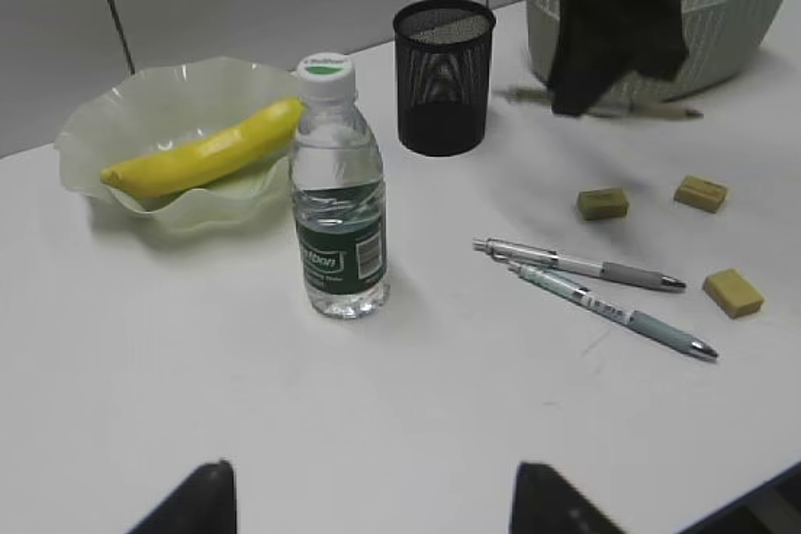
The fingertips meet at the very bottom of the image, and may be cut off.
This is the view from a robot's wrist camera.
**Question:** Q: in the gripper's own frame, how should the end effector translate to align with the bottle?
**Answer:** 1.5 cm left, then 0.1 cm up.

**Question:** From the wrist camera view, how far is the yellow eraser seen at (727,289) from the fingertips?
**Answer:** 43.6 cm.

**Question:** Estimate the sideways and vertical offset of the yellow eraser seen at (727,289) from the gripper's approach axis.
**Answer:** 24.2 cm right, then 8.0 cm down.

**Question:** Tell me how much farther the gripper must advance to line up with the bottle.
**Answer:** 31.9 cm.

